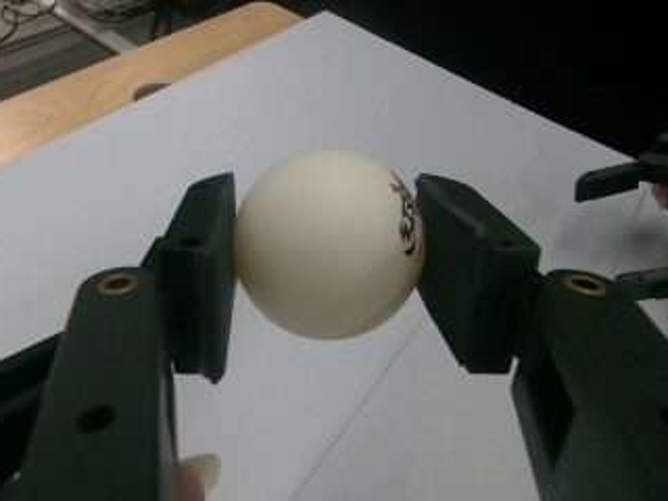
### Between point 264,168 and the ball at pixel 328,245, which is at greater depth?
point 264,168

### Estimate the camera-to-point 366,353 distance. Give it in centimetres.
approx. 27.4 cm

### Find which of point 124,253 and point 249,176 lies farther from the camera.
point 249,176

